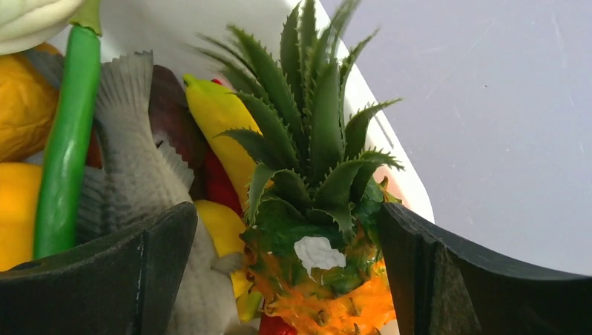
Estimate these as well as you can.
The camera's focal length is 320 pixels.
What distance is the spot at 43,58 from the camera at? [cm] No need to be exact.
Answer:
15
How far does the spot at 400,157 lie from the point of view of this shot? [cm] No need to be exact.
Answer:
21
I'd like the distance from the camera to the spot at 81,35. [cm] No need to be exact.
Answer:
14
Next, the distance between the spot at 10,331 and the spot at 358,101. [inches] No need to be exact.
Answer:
7
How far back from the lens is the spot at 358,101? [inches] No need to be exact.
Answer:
7
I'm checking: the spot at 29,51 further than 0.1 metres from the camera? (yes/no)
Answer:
Yes
